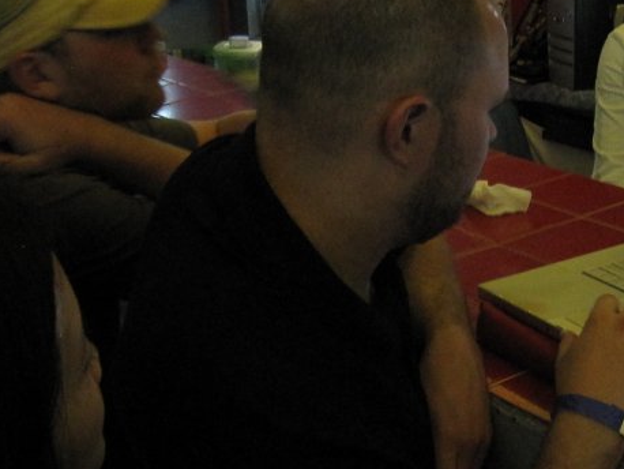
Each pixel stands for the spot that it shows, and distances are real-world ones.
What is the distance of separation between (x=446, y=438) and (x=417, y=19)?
47 centimetres

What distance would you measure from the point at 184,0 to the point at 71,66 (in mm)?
4337

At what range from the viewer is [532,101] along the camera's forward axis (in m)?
3.99

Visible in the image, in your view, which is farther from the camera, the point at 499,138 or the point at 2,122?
the point at 499,138

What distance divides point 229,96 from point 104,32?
116 cm

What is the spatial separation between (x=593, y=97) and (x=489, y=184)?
70.4 inches

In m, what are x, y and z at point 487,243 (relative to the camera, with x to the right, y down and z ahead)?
(0.29, 0.01, 1.92)

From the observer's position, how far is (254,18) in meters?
5.92

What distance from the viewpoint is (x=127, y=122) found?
2147mm

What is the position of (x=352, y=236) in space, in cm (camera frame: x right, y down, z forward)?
(4, 0, 126)

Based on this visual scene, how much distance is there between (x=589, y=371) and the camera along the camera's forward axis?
4.20 ft

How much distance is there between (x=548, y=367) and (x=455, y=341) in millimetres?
122

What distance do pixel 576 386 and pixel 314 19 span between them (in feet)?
1.60

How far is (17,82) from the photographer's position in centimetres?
195

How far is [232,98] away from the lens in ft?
9.98

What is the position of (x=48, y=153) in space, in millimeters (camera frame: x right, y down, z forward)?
(-408, -124, 1871)

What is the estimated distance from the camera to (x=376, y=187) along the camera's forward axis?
124cm

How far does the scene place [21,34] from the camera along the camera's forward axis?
1.90 m

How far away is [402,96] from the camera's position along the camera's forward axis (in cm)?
122
